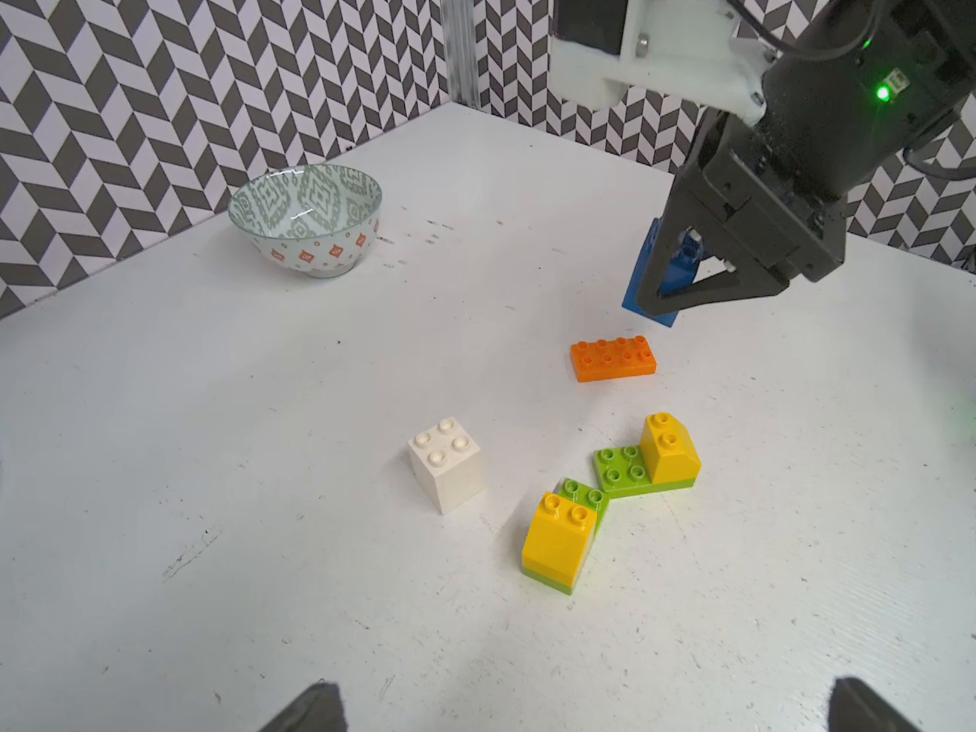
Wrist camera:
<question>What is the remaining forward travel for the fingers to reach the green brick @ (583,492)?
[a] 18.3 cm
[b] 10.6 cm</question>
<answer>a</answer>
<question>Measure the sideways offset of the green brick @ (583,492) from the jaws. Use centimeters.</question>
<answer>Right 1.8 cm.</answer>
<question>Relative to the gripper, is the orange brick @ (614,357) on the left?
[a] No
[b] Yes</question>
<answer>a</answer>
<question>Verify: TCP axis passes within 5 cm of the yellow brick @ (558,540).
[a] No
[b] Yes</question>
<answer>a</answer>
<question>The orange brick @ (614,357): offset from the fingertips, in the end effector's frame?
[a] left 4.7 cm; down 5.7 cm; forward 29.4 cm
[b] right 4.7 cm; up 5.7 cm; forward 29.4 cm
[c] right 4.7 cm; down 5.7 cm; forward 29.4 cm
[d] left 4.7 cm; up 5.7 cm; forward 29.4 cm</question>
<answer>c</answer>
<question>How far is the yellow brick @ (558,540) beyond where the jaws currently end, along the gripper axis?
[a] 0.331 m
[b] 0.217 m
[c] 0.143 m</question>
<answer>c</answer>
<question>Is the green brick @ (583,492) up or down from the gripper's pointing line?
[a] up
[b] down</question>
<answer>b</answer>
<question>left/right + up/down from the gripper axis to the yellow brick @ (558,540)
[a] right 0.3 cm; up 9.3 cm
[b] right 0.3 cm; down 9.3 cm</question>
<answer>b</answer>
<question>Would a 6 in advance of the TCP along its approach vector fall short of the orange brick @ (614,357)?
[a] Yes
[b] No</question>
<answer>a</answer>
